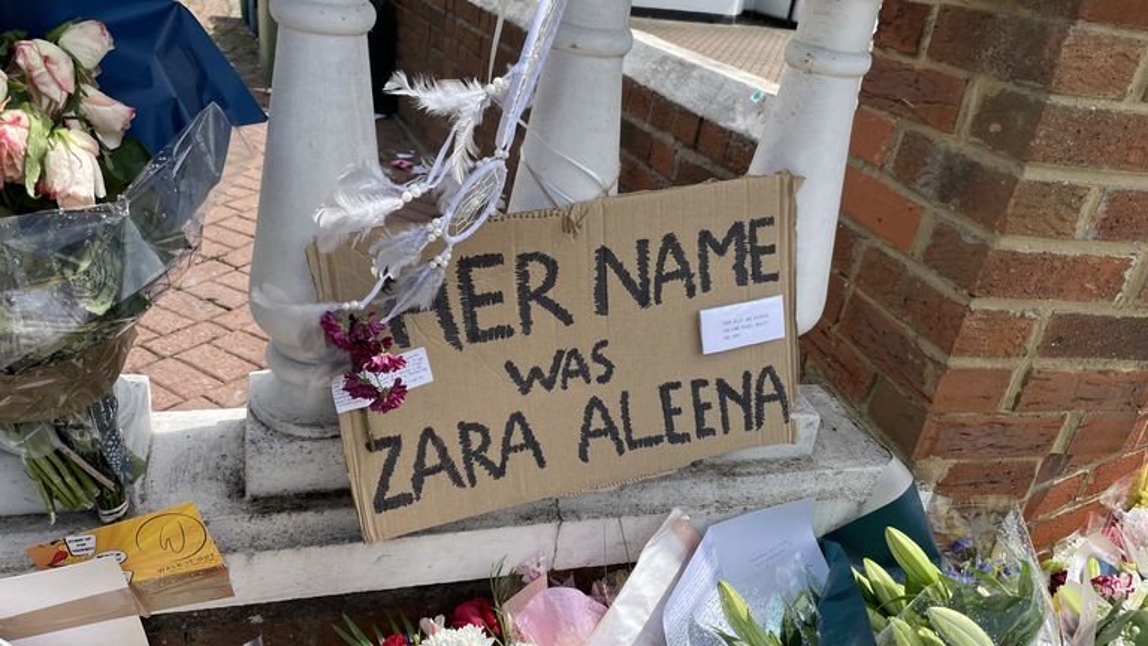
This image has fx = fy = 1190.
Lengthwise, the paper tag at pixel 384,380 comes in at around 0.12 metres.
